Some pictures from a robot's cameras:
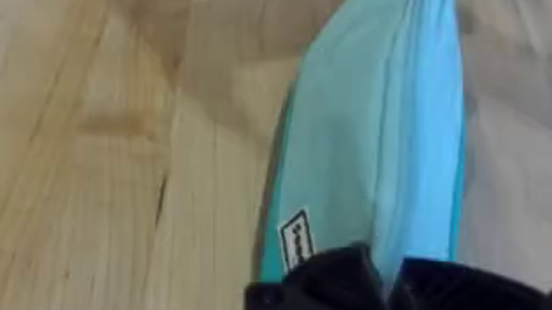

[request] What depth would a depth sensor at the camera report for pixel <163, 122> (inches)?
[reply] Approximately 12.9 inches.
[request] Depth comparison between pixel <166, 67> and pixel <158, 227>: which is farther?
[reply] Pixel <166, 67> is more distant.
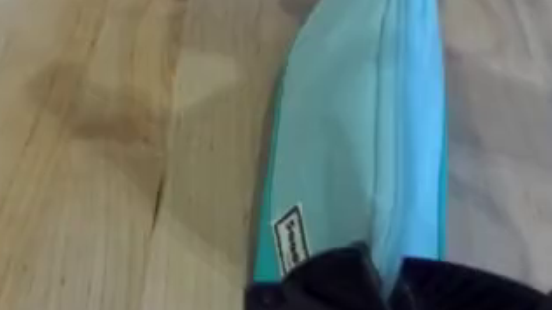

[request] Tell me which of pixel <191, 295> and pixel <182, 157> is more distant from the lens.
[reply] Pixel <182, 157> is deeper.
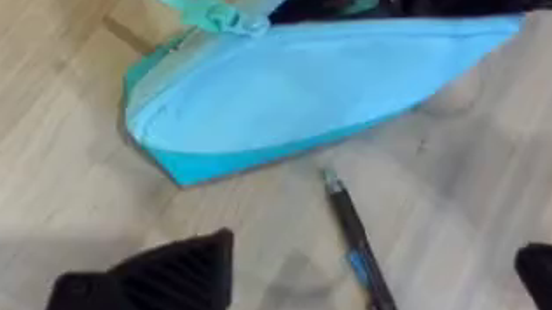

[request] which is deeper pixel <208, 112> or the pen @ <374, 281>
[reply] The pen @ <374, 281> sits farther back.
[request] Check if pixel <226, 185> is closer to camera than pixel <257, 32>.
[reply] Nope
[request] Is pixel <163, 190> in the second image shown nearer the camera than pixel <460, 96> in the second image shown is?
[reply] Yep
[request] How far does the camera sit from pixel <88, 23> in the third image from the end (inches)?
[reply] About 14.3 inches.
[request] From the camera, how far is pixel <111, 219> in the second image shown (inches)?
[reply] The camera is 11.2 inches from pixel <111, 219> in the second image shown.
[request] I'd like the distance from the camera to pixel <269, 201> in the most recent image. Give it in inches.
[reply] Maybe 15.2 inches.
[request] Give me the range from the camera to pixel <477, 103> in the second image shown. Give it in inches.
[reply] It's about 15.4 inches away.
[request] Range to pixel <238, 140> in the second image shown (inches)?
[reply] The depth is 13.0 inches.
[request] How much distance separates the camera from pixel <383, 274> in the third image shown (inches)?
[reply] It's about 15.9 inches away.
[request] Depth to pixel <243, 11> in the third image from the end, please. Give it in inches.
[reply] Looks like 15.7 inches.
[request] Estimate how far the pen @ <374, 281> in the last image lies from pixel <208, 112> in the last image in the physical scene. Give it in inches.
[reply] About 6.0 inches apart.
